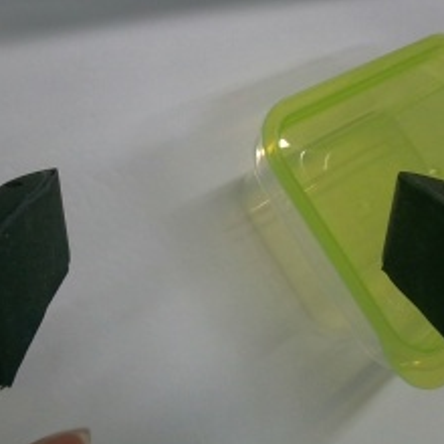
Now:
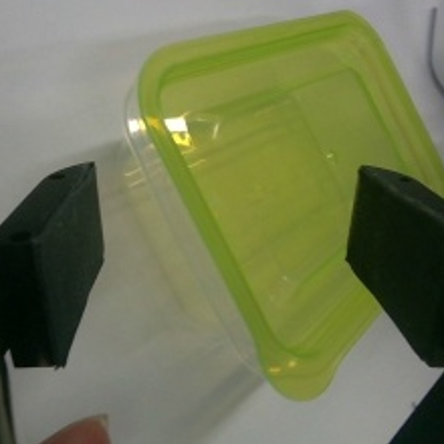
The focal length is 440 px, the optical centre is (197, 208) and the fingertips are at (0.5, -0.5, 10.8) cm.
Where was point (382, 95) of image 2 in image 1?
out of view
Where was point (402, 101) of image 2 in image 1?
out of view
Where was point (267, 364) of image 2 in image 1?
[393, 359]
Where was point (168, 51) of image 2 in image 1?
[286, 103]
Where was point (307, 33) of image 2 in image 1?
[404, 62]
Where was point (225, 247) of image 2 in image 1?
[348, 259]
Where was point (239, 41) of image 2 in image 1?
[343, 83]
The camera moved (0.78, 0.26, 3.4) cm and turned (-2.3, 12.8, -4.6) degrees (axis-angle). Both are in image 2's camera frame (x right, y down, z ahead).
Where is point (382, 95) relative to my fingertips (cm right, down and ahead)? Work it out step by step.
Match in image 1: out of view, so can't triangulate
Depth ≈ 20.4 cm
Right of the camera = (x - centre x) · depth / focal length = (382 - 197) · 20.4 / 440 = 8.6 cm
Down from the camera = (y - centre y) · depth / focal length = (95 - 208) · 20.4 / 440 = -5.2 cm
Offset = (right, down, depth) - fingertips = (8.6, -5.2, 20.4) - (0.5, -0.5, 10.8) = (8.1, -4.7, 9.6) cm
Between the fingers? no
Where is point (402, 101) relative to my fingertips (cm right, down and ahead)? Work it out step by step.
Match in image 1: out of view, so can't triangulate
Depth ≈ 20.8 cm
Right of the camera = (x - centre x) · depth / focal length = (402 - 197) · 20.8 / 440 = 9.7 cm
Down from the camera = (y - centre y) · depth / focal length = (101 - 208) · 20.8 / 440 = -5.1 cm
Offset = (right, down, depth) - fingertips = (9.7, -5.1, 20.8) - (0.5, -0.5, 10.8) = (9.2, -4.6, 10.0) cm
Between the fingers? no
